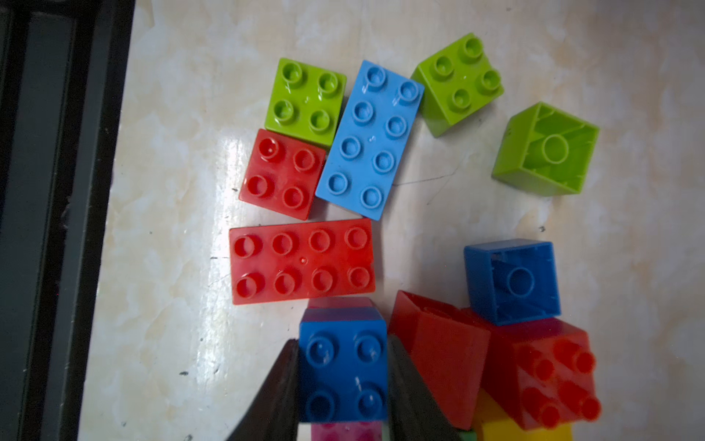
(1) To tow the red square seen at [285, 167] farther from the lime brick seen at [461, 81], which way should the robot drag it, right or left?
Solution: Left
(2) If something is placed just right of the lime brick seen at [461, 81] in the picture, is it on the side of the lime brick seen at [461, 81] that faces the red square?
Solution: No
(3) If this image loads line by line from the bottom up, which of the lime brick seen at [461, 81] or the red square appears on screen first?
Solution: The red square
